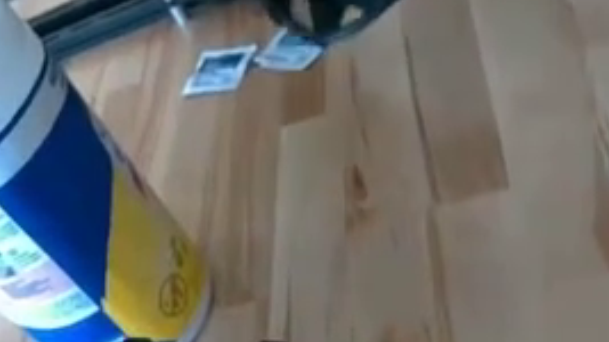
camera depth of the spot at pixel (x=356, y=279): 17 inches.
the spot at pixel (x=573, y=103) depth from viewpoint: 18 inches.
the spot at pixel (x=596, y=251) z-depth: 15 inches.
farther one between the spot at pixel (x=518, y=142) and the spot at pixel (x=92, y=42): The spot at pixel (x=92, y=42).
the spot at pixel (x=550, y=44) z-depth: 20 inches.
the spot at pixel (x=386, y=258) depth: 17 inches.
